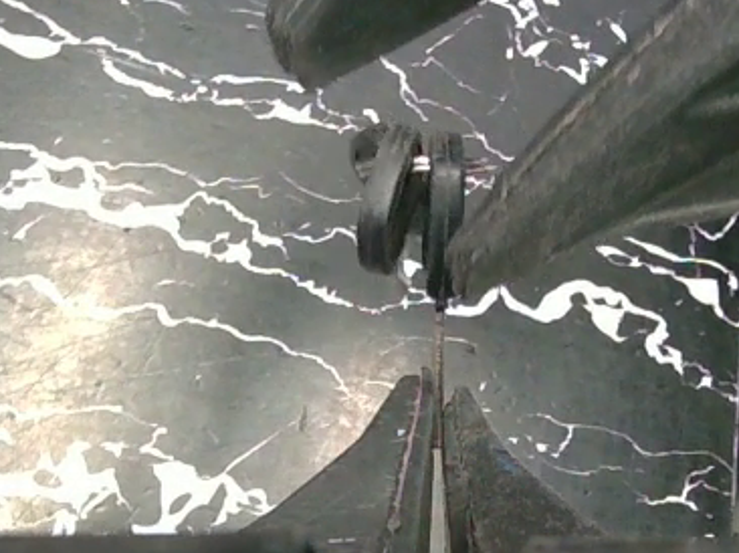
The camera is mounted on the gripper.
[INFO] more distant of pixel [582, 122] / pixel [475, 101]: Pixel [475, 101].
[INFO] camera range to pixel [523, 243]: 9.6 centimetres.
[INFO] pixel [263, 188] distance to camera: 31.9 centimetres.
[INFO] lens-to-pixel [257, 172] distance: 32.0 centimetres.
